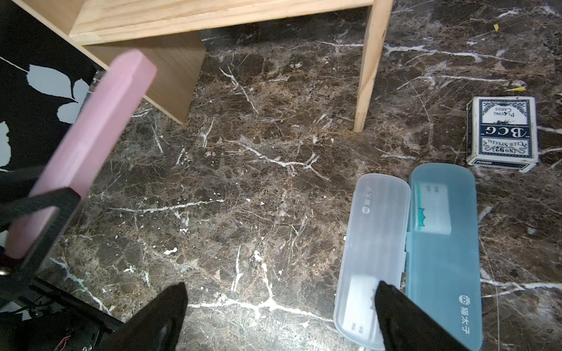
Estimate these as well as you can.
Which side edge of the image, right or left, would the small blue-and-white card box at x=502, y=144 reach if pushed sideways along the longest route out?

left

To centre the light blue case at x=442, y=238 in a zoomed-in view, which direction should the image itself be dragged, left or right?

left

